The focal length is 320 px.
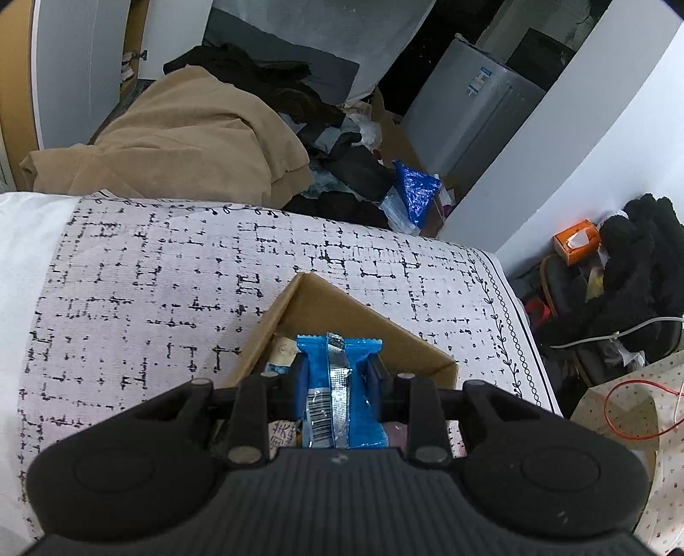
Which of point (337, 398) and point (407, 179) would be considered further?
point (407, 179)

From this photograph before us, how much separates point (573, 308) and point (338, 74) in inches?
60.89

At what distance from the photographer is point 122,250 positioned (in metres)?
0.273

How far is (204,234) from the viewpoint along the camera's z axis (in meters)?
0.330

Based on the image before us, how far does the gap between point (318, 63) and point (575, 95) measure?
4.224ft

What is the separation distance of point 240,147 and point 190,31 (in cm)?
115.1

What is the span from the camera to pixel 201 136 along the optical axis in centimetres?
48.6

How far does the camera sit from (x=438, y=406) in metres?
0.078

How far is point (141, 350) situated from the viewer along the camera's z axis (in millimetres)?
233

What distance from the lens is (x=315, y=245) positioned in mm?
384

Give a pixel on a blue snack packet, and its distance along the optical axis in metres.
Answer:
[329,397], 0.138 metres

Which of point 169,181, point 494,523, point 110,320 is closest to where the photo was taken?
point 494,523

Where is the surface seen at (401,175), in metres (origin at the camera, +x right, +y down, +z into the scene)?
(0.223, -0.381, 1.057)

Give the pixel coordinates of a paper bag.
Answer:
(632, 410)

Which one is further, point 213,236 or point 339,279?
point 339,279

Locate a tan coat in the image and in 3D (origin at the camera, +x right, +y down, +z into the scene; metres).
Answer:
(179, 137), at (-0.273, -0.254, 0.457)

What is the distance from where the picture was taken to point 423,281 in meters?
0.414

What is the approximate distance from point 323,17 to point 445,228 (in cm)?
126.1

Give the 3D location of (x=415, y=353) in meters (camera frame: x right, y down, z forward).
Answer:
(0.064, 0.056, 0.253)

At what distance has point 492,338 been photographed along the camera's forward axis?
409 millimetres

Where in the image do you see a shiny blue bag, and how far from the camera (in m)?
(412, 190), 1.039 m

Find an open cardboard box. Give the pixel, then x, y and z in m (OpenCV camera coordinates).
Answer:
(342,308), at (0.003, 0.019, 0.247)
